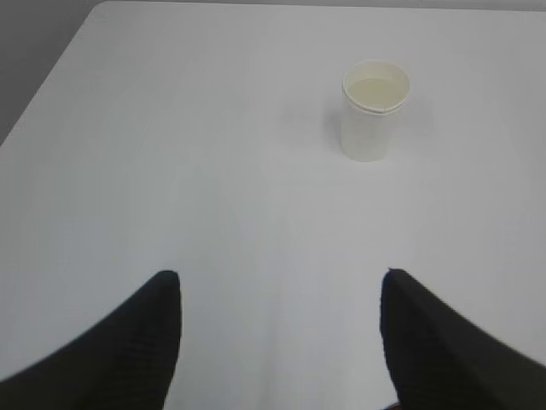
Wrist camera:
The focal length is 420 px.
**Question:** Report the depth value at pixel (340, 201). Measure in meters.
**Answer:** About 0.364 meters from the camera.

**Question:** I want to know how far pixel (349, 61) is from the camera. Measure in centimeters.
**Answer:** Maybe 49.8 centimeters.

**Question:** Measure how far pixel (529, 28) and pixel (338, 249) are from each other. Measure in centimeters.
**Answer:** I get 42.5 centimeters.

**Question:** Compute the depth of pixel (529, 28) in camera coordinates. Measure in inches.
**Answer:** Depth: 21.1 inches.

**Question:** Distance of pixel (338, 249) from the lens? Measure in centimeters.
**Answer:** The depth is 33.2 centimeters.

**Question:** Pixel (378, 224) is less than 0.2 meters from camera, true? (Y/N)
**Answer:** N

